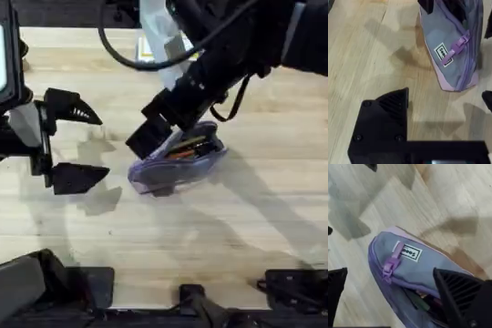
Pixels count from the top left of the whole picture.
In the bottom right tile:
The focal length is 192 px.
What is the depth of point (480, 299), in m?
0.12
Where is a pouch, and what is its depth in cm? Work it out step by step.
Pixel: (412, 273)
Edges: (398, 316), (443, 254)
Span in the image = √((443 − 398)² + (316 − 254)²) = 77 px
Actual span ≈ 10.7 cm
Distance = focal length × actual span ÷ span in the image = 192 × 10.7 ÷ 77 = 26.7 cm
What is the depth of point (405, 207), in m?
0.32
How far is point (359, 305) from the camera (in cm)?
38.2
